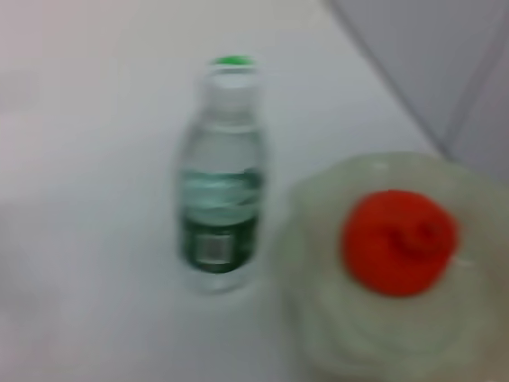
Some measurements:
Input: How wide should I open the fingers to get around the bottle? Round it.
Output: The bottle: about 5 centimeters.
